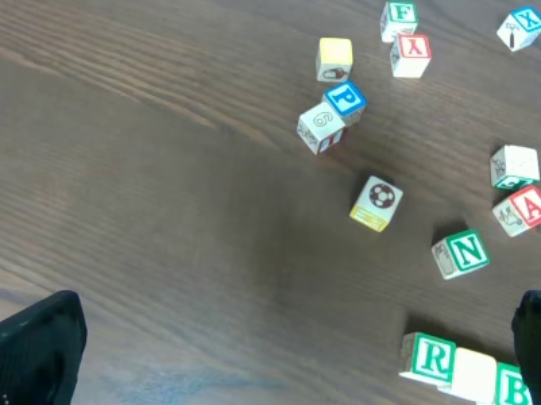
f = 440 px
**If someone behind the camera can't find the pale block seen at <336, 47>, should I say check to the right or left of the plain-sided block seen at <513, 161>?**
Left

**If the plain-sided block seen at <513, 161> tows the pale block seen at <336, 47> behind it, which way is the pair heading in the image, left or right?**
Right

